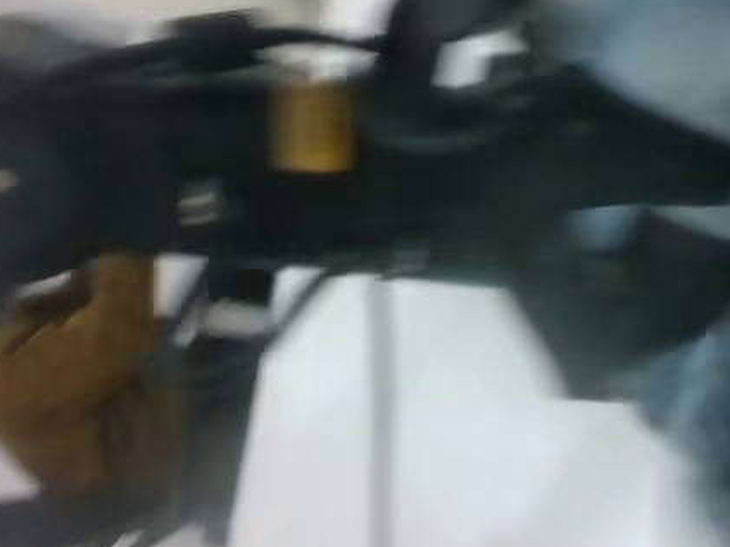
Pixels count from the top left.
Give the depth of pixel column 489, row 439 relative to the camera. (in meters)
0.558
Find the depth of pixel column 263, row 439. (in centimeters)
92.9
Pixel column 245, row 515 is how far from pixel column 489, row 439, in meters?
0.438
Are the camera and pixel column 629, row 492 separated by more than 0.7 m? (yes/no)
No.
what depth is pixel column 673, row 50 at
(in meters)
0.447
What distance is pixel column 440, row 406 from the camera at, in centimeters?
61.9
